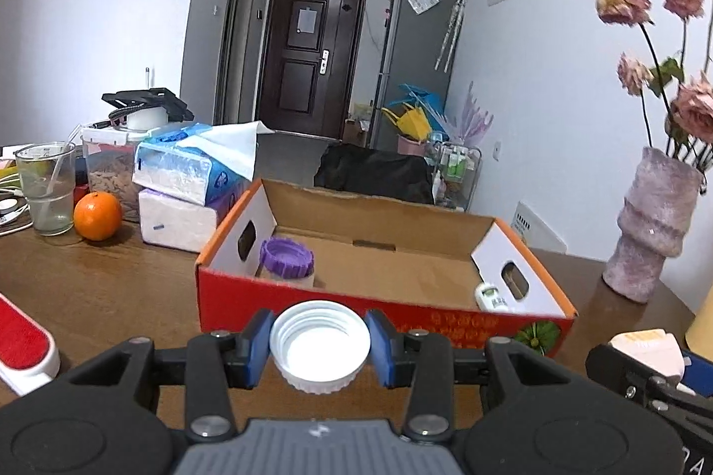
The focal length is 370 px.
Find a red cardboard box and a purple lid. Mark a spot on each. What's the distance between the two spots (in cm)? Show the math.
Red cardboard box: pixel (416, 263), depth ≈ 48.0 cm
Purple lid: pixel (282, 256), depth ≈ 36.6 cm
Difference across the image ≈ 16.4 cm
Depth difference = 48.0 - 36.6 = 11.4 cm
Distance = √(difference across the image² + depth difference²) = √(16.4² + 11.4²) = 20.0 cm
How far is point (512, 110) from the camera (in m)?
1.62
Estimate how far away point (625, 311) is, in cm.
42.5
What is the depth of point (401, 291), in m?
0.42
